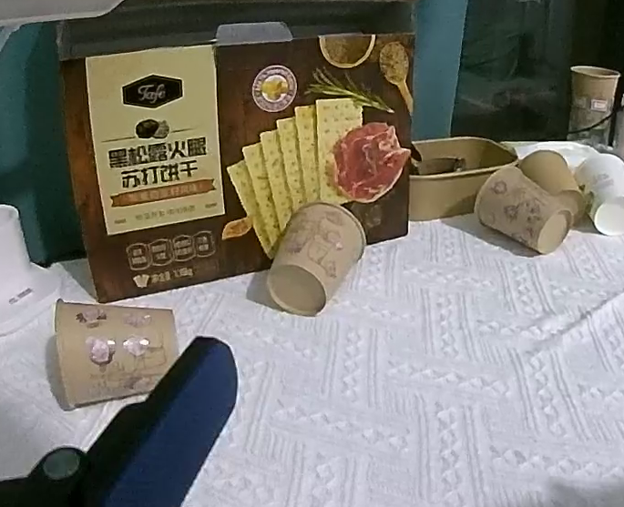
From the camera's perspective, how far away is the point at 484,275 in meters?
0.522

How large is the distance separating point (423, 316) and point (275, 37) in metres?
0.270

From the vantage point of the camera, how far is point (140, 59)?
424 millimetres

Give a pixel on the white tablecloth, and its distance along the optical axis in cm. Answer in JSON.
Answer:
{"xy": [476, 379], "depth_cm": 39.4}

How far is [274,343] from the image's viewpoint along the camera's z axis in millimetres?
449

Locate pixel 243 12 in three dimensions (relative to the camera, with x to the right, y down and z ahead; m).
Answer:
(-0.066, -0.197, 0.438)

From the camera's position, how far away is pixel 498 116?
1366mm

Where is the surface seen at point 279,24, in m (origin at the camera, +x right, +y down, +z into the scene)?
(-0.035, -0.193, 0.453)

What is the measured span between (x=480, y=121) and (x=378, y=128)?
34.28 inches

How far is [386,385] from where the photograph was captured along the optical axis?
0.398m

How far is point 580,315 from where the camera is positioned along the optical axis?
44.5 cm

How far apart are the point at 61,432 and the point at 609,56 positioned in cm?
136.8

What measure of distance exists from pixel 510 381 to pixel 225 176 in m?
0.295

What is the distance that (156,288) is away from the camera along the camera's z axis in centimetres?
51.5

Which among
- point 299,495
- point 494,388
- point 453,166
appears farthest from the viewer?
point 453,166

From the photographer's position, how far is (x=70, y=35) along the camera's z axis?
15.58 inches

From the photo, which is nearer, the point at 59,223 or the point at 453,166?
the point at 59,223

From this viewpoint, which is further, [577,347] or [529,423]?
[577,347]

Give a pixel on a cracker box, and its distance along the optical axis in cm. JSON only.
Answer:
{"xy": [240, 142], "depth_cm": 48.7}
